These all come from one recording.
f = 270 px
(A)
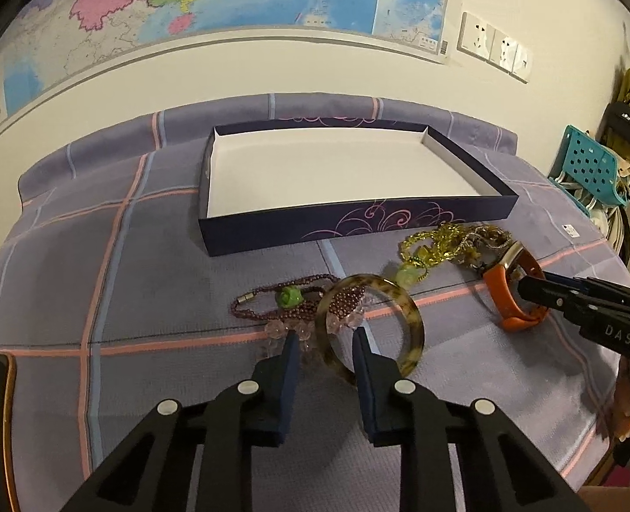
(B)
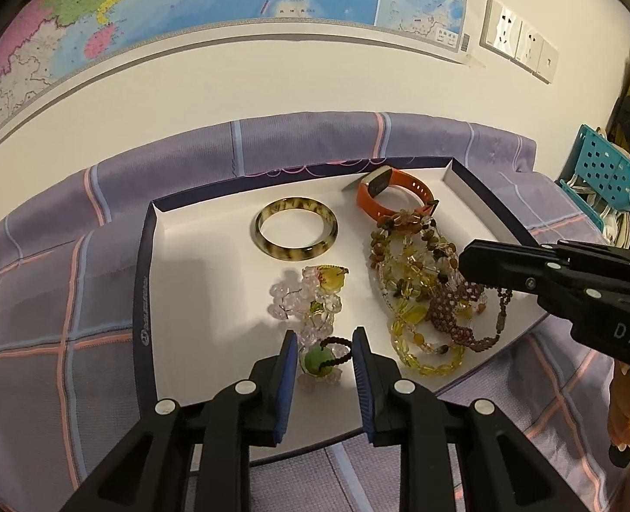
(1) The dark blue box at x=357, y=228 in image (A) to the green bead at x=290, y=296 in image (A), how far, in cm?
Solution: 7.6 cm
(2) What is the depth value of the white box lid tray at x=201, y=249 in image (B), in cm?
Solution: 18.6 cm
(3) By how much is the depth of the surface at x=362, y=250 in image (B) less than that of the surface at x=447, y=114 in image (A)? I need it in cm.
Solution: 22.2 cm
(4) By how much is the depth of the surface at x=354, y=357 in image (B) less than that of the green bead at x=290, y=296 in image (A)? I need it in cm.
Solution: 4.2 cm
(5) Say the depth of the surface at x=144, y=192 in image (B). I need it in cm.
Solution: 23.6 cm
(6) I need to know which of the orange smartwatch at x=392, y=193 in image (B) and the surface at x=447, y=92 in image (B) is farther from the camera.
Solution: the surface at x=447, y=92 in image (B)
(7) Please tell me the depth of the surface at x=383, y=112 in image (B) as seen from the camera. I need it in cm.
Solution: 29.3 cm
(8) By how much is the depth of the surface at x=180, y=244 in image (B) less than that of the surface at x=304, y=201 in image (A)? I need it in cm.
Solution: 3.4 cm
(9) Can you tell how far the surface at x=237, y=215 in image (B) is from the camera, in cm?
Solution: 20.8 cm
